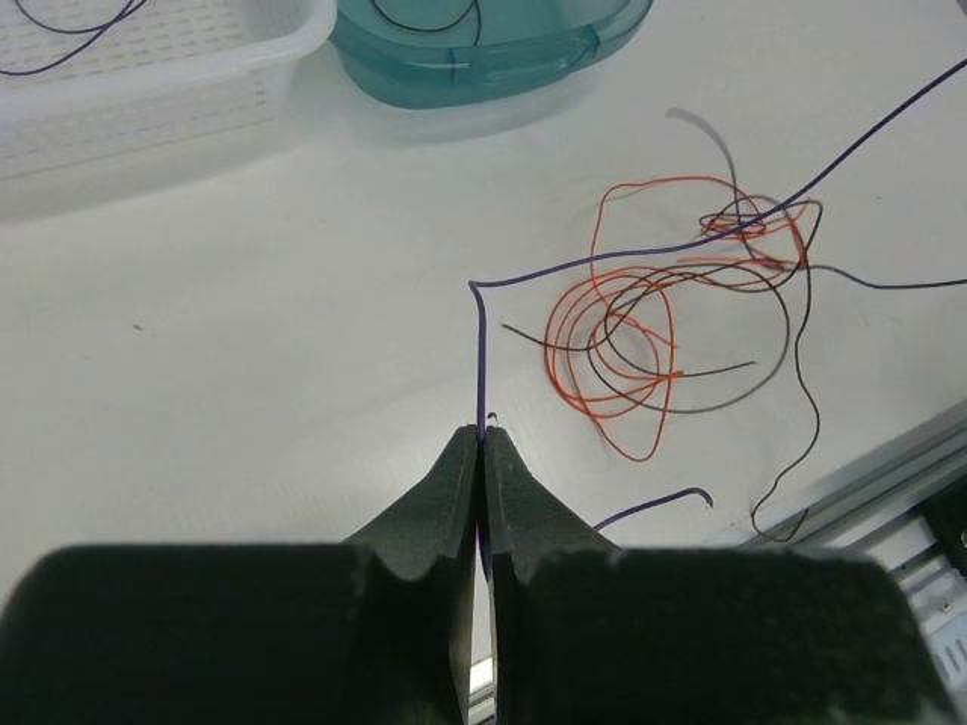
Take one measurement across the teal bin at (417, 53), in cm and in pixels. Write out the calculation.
True size ≈ 17.8 cm
Edges: (340, 54), (609, 54)
Apparent size = 609 - 340 = 269 px
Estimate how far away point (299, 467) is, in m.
0.36
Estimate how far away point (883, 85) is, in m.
0.54
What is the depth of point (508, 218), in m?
0.43
